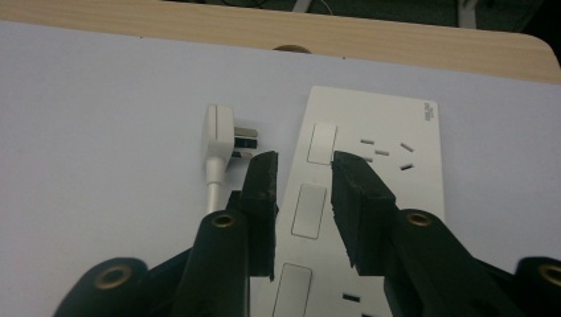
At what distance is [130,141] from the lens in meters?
0.218

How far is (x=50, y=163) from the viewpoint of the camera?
0.212 meters

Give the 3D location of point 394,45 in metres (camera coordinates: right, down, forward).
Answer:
(0.116, -0.113, 0.288)

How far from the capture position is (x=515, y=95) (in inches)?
8.64

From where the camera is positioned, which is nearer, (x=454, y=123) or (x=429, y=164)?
(x=429, y=164)

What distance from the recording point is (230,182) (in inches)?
7.64

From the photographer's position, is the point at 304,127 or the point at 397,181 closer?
the point at 397,181

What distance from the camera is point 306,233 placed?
5.79 inches

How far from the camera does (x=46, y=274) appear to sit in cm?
16.9

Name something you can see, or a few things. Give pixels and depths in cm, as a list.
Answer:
- white power strip (389, 172): 16.3 cm
- white plug (221, 132): 17.5 cm

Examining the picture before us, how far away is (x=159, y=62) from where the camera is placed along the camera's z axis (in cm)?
26.6

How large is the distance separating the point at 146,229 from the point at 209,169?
56 mm

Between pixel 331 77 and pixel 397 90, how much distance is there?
54mm

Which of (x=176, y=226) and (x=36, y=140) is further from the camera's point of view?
(x=36, y=140)

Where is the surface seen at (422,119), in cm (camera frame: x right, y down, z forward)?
(9.0, -2.4, 18.1)

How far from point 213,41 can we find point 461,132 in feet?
0.809

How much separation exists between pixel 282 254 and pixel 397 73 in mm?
179

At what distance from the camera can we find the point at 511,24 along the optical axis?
52.82 inches
